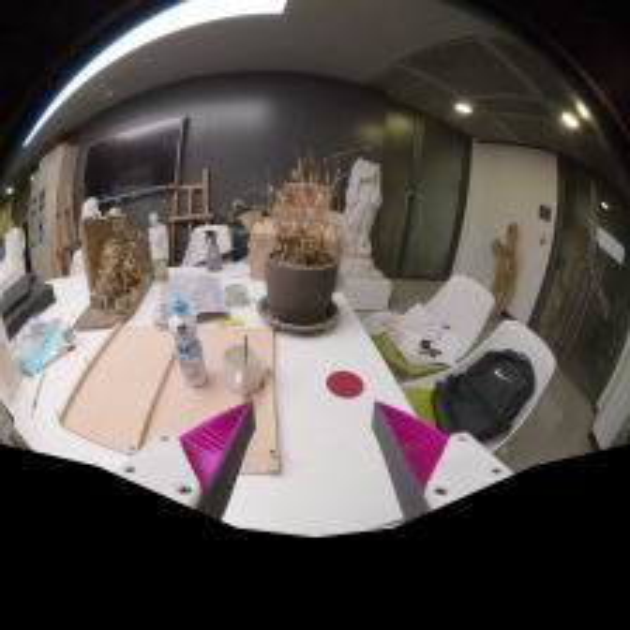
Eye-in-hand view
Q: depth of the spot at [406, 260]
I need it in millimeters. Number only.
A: 3498
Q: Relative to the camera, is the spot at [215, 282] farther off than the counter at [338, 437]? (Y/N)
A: Y
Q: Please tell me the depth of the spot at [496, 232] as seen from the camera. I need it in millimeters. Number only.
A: 2803
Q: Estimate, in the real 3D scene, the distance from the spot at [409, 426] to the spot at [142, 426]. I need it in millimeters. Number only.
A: 492
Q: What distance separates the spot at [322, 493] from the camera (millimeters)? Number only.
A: 328
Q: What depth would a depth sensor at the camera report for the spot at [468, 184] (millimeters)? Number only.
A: 3058
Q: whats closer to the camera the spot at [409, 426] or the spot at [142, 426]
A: spot at [409, 426]
